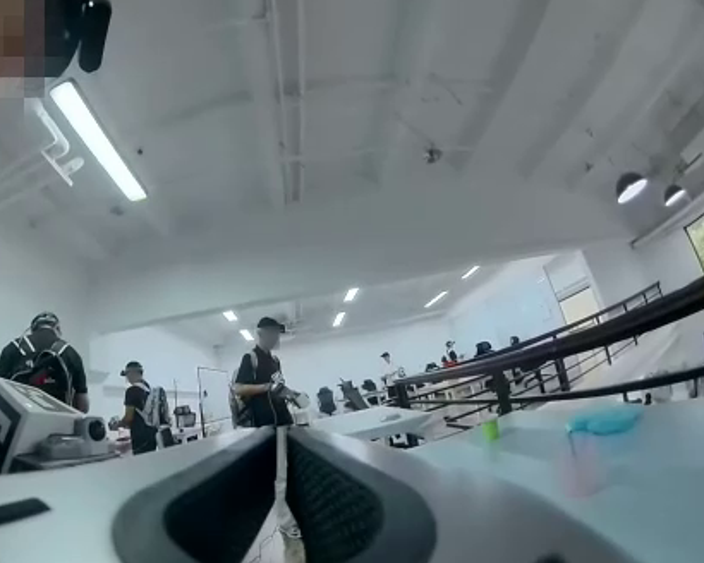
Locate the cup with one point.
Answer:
(582, 457)

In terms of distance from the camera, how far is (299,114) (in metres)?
2.073

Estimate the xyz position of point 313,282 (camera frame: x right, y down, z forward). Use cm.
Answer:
(-42.7, 0.7, 292.4)

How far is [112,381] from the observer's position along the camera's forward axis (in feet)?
7.364

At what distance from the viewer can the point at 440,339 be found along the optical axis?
15.221ft

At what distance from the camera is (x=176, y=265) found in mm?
2666

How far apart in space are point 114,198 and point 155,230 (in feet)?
2.285

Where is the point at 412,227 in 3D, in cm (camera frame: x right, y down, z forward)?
(75.4, -65.8, 327.0)

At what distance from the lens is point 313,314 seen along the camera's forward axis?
4.243m

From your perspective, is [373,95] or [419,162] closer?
[373,95]

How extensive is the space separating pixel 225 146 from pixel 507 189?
3.726 metres

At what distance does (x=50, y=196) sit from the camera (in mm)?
1455

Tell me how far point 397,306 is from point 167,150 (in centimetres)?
411.3

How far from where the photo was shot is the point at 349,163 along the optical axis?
2914 millimetres

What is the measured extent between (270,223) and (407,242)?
1.659 m

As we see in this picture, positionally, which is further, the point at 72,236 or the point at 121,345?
the point at 121,345

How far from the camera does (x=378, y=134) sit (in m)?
2.622
